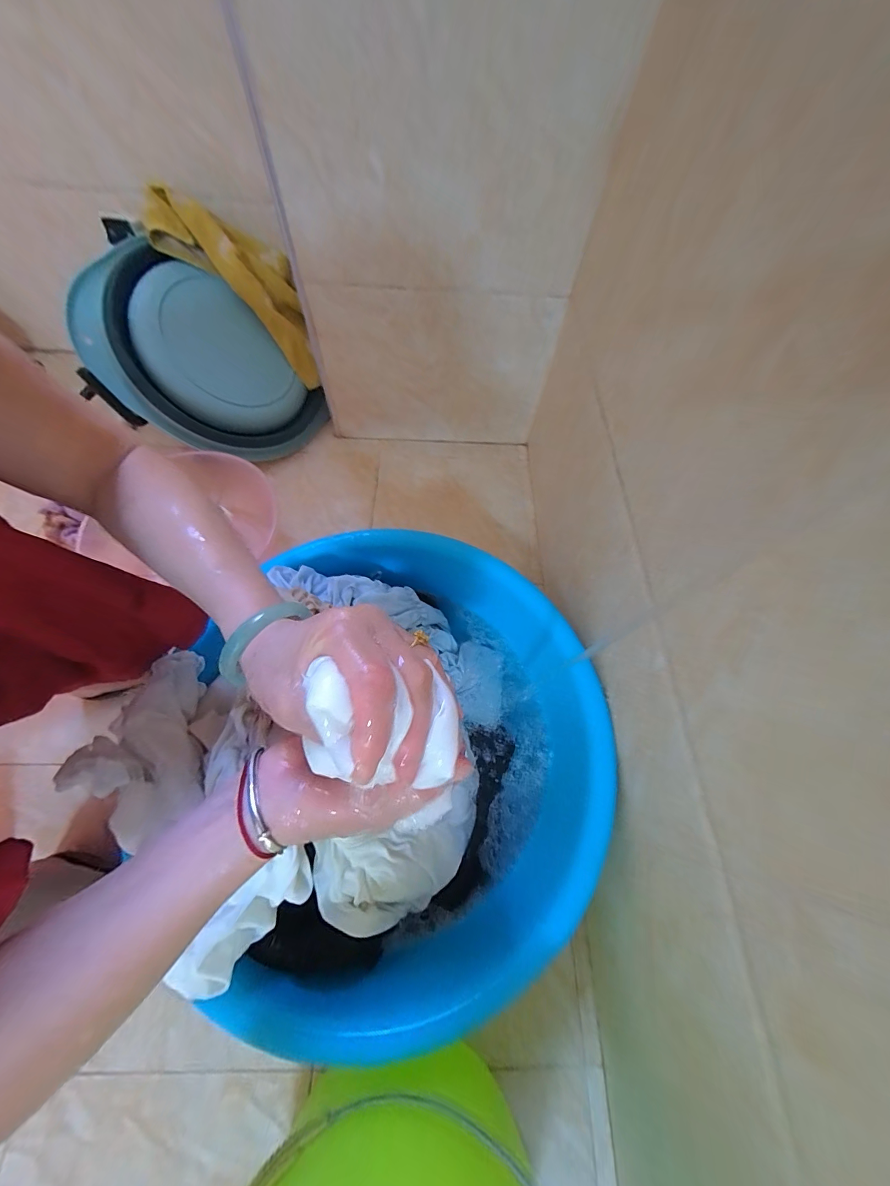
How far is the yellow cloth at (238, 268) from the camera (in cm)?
66.2
